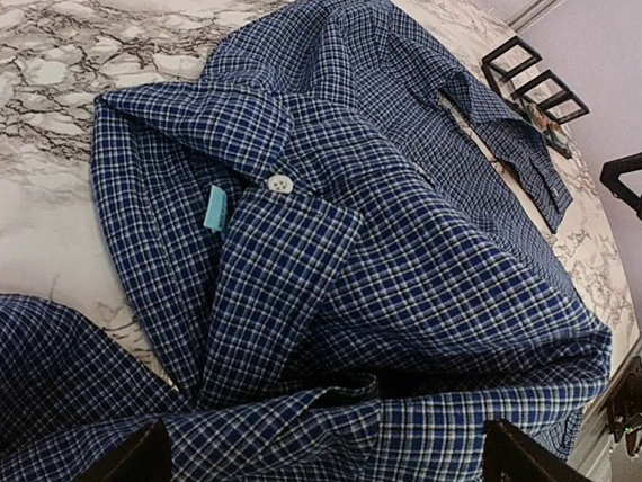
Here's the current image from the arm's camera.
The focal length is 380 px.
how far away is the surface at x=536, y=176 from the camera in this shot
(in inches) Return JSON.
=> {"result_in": 16.7}
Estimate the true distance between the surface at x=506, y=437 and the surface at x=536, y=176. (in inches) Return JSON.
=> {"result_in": 17.2}
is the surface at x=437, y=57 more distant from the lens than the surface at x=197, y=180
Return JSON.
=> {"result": true}
